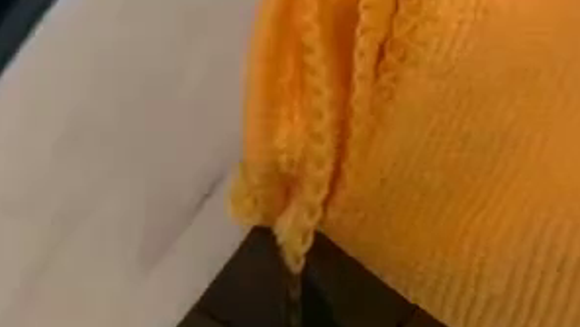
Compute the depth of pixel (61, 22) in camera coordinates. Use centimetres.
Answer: 13.3cm.
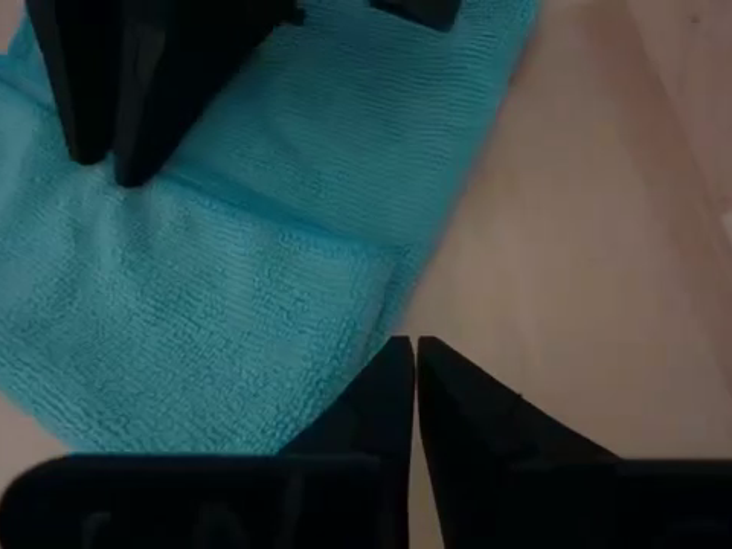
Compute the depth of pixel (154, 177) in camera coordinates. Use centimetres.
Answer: 16.3cm.
